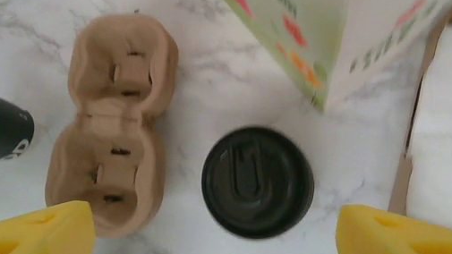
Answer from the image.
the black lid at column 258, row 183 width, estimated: 3 inches
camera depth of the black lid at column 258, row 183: 10 inches
